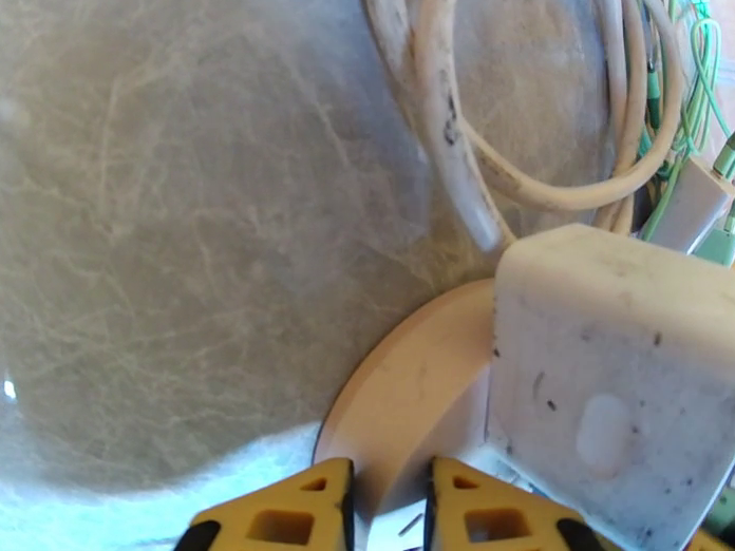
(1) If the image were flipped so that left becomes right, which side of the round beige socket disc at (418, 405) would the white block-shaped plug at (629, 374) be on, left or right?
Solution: Left
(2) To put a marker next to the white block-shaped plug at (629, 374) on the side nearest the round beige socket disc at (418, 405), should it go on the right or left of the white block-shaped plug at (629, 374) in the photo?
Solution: Left
